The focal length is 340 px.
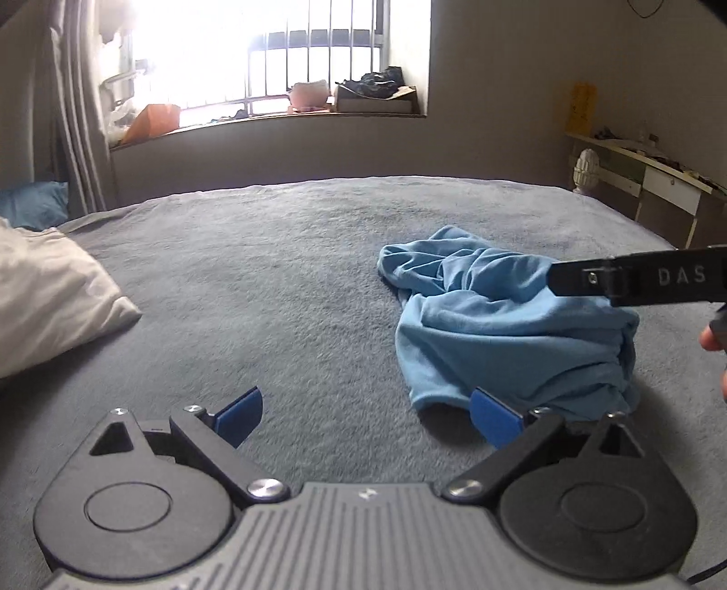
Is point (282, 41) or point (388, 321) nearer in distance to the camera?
point (388, 321)

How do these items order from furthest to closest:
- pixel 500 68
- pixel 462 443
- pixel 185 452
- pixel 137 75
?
1. pixel 137 75
2. pixel 500 68
3. pixel 462 443
4. pixel 185 452

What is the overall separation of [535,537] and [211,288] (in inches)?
13.54

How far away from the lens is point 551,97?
1162mm

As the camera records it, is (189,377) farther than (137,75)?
No

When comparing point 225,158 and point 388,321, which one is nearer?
point 388,321

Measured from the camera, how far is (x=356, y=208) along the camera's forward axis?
52.6 cm

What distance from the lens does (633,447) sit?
0.063 meters

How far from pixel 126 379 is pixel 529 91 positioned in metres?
1.673

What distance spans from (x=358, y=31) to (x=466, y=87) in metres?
0.971

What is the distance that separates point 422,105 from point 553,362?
1437 mm

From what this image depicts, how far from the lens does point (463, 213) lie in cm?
51.7

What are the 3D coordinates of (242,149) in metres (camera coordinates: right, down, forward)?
(-0.517, -0.653, 1.206)

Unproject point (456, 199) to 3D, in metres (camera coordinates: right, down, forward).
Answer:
(0.162, -0.200, 0.583)

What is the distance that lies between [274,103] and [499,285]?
2.059 metres

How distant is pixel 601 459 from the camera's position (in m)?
0.057

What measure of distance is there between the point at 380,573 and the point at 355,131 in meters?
1.429

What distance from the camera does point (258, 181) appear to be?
127.9 centimetres

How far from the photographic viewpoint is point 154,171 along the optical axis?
1.172m

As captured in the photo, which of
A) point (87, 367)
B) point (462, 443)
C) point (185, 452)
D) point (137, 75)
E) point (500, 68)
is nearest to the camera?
point (185, 452)

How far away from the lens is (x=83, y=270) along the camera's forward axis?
0.262 metres

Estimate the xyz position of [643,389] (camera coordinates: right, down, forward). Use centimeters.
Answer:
(22.7, 6.7, 20.3)

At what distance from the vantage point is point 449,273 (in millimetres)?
274
